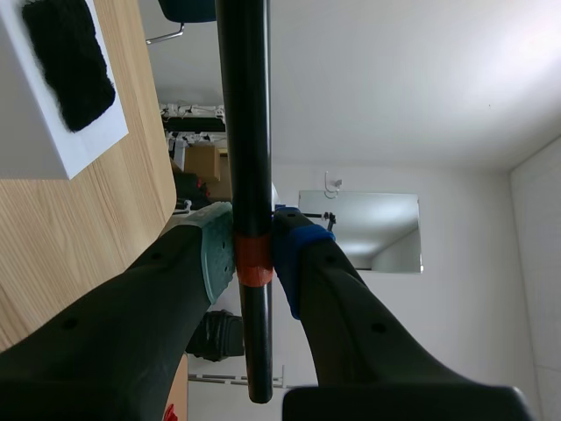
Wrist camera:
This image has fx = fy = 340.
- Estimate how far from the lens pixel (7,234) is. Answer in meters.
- About 0.32 m from the camera.
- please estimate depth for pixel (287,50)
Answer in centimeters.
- Roughly 184 cm.
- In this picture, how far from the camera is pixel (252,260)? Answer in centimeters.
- I'd estimate 11 cm.
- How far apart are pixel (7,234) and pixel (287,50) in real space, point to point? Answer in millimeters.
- roughly 1773 mm
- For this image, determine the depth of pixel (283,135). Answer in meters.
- Depth: 2.47 m.
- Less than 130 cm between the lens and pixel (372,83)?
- nope
